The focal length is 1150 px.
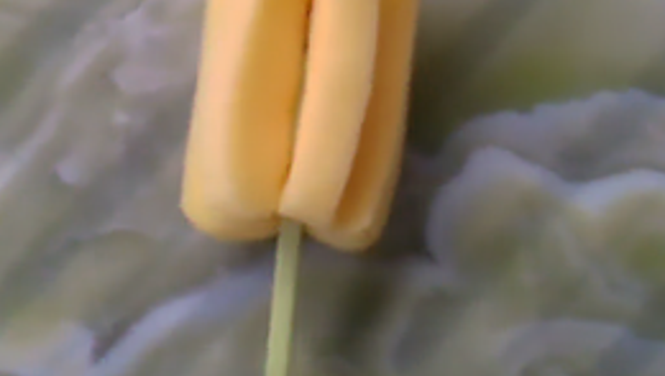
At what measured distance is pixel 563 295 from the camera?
0.290 meters

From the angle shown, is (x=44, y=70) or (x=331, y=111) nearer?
(x=331, y=111)

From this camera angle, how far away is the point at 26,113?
11.27 inches

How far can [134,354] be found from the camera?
285 millimetres

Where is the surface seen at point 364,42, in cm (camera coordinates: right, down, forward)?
(0.7, -3.1, 24.7)

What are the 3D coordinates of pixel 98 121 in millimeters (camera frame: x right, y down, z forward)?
(-59, -17, 287)

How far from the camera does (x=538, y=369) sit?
0.947 ft

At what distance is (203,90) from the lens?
25.8cm

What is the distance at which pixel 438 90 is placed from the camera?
290mm

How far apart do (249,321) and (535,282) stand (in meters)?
0.071

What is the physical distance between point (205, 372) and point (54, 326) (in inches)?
1.53

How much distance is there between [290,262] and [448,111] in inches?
2.31

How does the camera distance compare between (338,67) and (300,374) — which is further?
(300,374)

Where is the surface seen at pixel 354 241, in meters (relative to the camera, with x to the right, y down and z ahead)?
(0.005, 0.012, 0.259)

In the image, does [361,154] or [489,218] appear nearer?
[361,154]

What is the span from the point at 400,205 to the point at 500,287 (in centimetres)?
3.2

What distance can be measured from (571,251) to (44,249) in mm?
130

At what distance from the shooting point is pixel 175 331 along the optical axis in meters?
0.286

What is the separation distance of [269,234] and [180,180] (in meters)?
0.035

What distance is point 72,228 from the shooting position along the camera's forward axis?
286mm

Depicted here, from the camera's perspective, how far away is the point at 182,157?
0.942 feet
